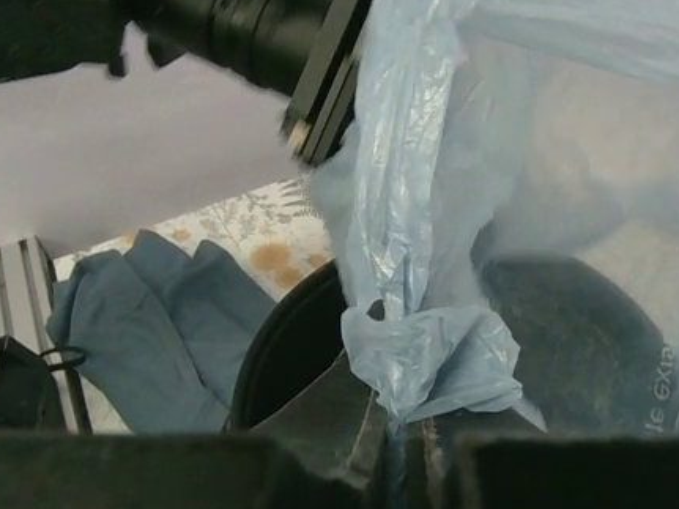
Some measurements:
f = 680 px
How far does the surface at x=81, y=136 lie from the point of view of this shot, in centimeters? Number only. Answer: 78.1
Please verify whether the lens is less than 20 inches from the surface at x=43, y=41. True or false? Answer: True.
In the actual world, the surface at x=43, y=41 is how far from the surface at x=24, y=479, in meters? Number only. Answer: 0.327
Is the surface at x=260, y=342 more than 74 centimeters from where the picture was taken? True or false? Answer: False.
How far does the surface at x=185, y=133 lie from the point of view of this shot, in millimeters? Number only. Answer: 829
